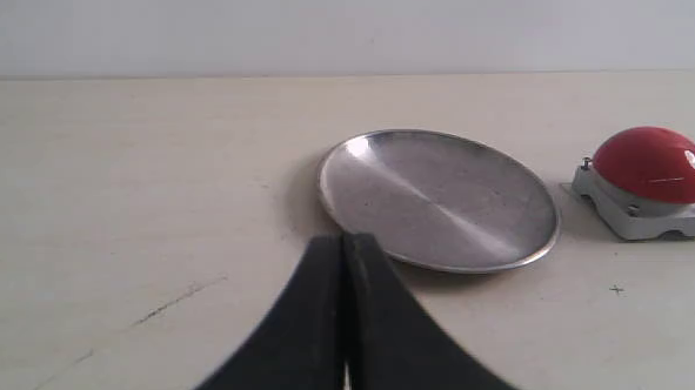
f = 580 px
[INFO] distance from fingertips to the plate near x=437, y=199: 383 millimeters
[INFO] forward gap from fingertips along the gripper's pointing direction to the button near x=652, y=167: 319 millimeters
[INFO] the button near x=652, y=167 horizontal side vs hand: right
